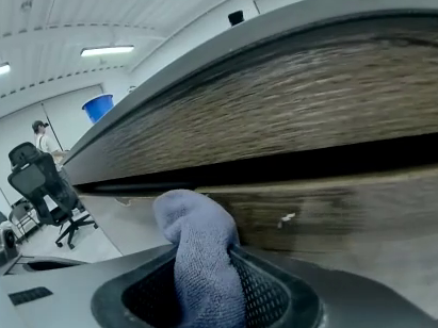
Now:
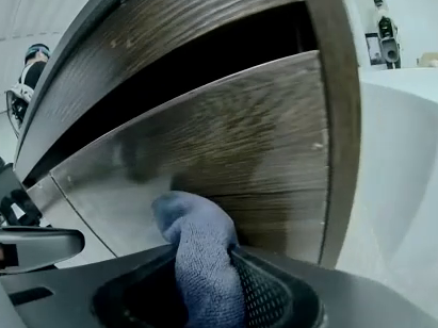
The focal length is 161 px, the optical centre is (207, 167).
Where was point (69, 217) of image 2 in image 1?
hidden
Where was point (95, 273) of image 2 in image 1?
on the gripper
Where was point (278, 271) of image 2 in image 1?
on the gripper
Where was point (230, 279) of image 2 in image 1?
on the gripper
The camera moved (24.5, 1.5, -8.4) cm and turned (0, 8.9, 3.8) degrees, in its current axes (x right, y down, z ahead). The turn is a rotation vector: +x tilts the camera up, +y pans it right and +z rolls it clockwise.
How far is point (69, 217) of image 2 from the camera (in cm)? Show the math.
In image 1: hidden, so can't triangulate
Estimated depth ≈ 28.6 cm
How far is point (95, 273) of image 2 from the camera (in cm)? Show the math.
In image 1: it moves with the camera, so can't triangulate
Estimated depth ≈ 5.0 cm
